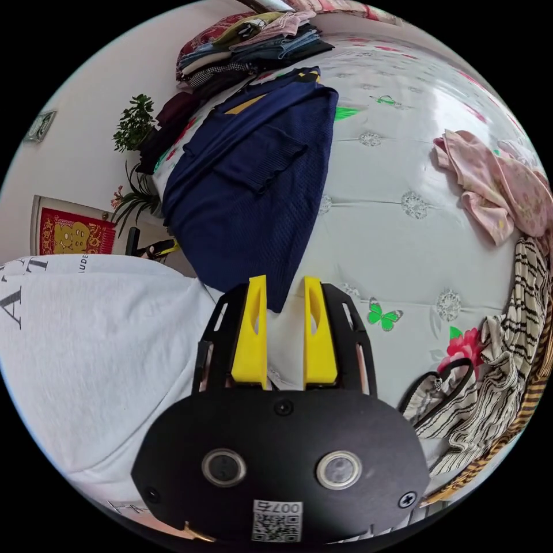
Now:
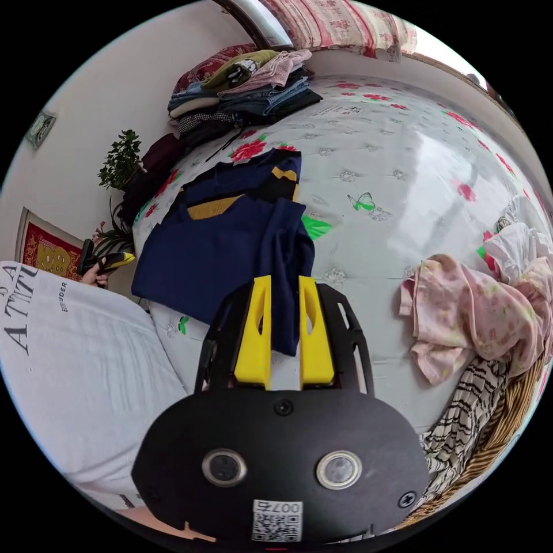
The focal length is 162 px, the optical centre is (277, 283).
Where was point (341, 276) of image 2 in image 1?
[376, 137]
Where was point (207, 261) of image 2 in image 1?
[236, 154]
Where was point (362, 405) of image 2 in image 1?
on the gripper
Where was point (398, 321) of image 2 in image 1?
[441, 172]
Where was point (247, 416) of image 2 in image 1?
on the gripper
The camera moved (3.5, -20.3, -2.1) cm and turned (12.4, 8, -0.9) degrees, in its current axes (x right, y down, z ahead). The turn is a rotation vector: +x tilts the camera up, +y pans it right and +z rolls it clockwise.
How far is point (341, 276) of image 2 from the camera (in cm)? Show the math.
Match in image 1: (376, 137)
Lens distortion: too large to triangulate
Depth ≈ 28.7 cm
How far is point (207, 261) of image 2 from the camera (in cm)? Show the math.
Match in image 1: (236, 154)
Lens distortion: too large to triangulate
Depth ≈ 40.5 cm
